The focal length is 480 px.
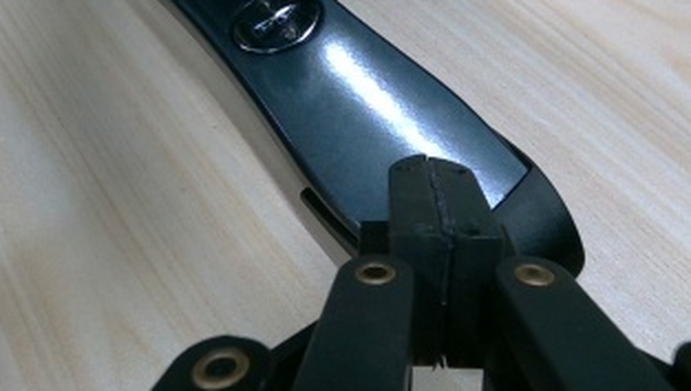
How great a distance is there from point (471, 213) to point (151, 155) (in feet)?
0.338

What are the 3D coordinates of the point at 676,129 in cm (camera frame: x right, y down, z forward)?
(10.1, -2.0, 13.7)

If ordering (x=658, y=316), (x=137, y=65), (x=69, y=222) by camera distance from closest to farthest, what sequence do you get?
(x=658, y=316) < (x=69, y=222) < (x=137, y=65)

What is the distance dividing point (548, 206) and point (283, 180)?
0.074 metres

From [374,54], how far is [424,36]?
3.3 centimetres

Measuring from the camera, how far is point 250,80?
136 millimetres

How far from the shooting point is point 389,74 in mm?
132

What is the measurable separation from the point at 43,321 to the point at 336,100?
0.093m

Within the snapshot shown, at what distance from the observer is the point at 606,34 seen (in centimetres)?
15.4

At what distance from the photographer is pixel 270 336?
0.121 meters

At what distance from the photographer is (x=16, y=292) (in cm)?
13.1

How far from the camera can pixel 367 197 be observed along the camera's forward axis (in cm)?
10.5

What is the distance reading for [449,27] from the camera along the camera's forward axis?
6.29 inches

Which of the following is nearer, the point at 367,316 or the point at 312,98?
the point at 367,316

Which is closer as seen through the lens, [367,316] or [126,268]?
[367,316]

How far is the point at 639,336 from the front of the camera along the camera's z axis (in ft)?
0.374

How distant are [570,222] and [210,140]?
4.04 inches

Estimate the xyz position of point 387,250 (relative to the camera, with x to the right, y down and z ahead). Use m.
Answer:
(0.007, 0.009, 0.080)

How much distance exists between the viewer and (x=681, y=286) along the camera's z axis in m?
0.118

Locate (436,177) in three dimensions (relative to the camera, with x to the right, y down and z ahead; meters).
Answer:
(0.018, -0.003, 0.092)

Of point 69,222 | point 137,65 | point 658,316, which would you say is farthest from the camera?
point 137,65

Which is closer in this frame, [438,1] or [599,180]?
[599,180]

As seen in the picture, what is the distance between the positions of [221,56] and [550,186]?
0.099 metres
